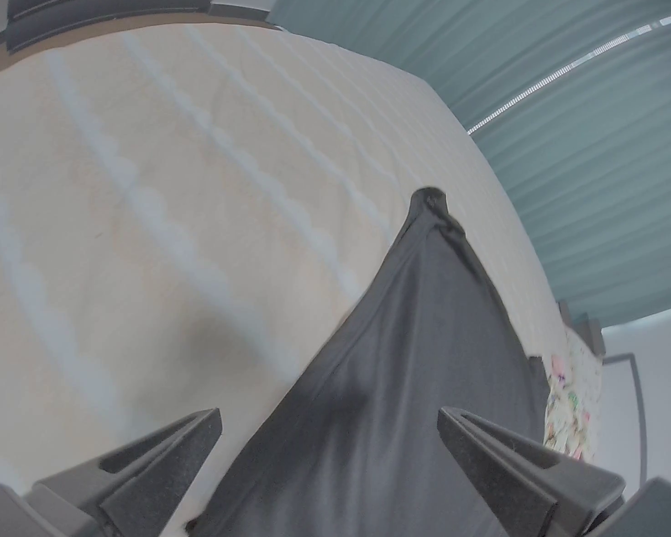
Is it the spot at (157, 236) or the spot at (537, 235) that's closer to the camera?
the spot at (157, 236)
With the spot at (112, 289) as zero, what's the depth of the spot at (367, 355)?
2.7 inches
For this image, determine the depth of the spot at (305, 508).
3.5 inches
